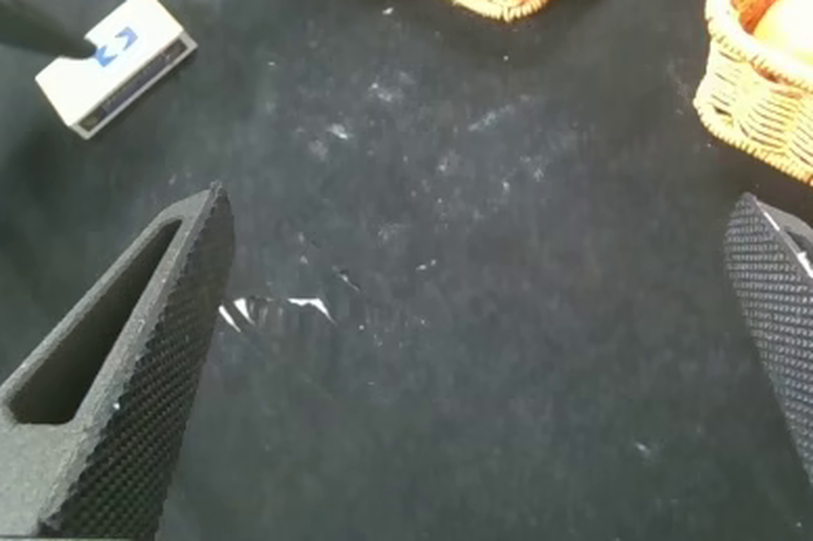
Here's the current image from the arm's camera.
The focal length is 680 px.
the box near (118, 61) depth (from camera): 44.7 centimeters
